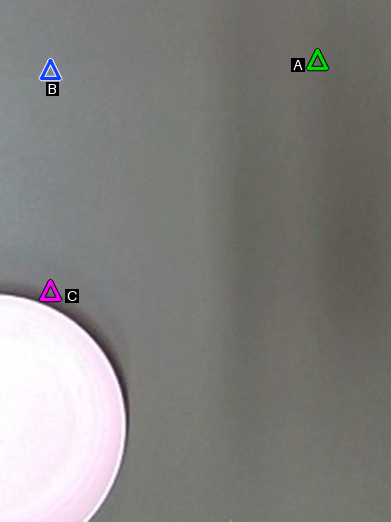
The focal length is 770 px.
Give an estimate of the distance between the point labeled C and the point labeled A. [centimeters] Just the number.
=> 27.5
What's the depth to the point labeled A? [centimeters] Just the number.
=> 59.4
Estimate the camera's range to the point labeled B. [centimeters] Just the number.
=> 56.1
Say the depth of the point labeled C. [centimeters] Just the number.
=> 57.7
